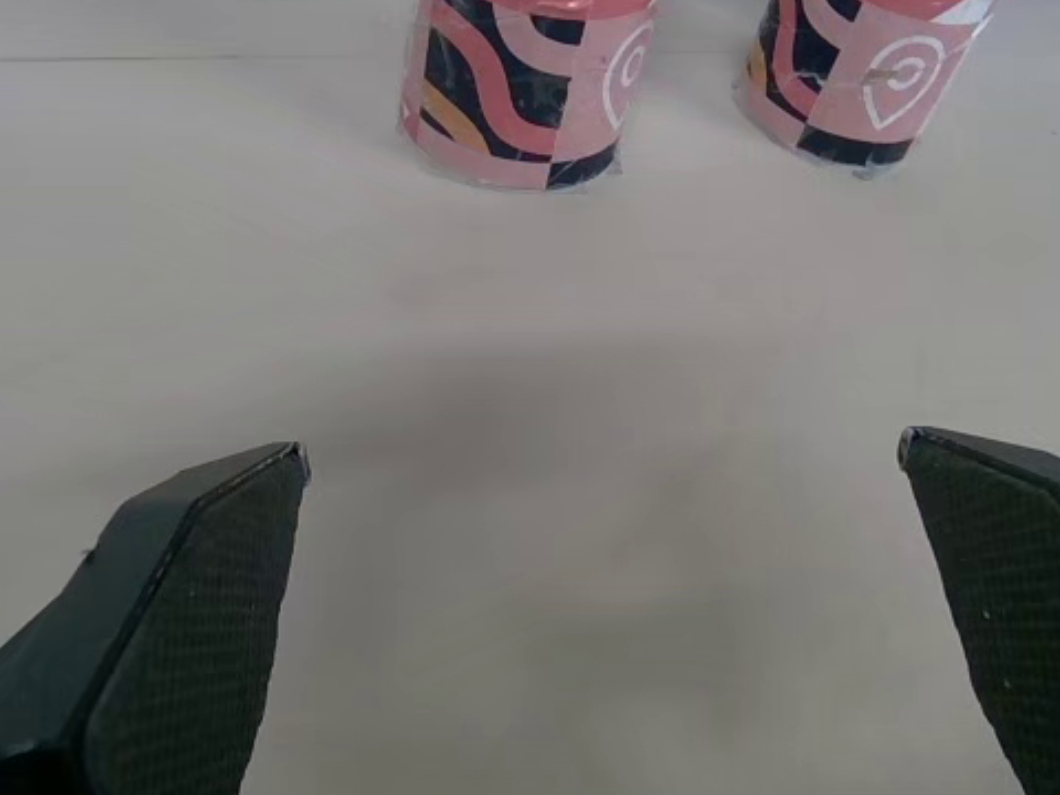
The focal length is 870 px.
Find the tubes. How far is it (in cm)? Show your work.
Position in the image: (533, 25)
Edge pixels: (416, 6), (649, 29)
Size in the image = √((649 − 416)² + (29 − 6)²) = 234 px
Actual size ≈ 6.0 cm
Distance from the camera = focal length × actual size / size in the image = 870 × 6.0 / 234 = 22.3 cm
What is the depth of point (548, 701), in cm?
13.9
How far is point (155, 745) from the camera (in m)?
0.064
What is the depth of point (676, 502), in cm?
17.1
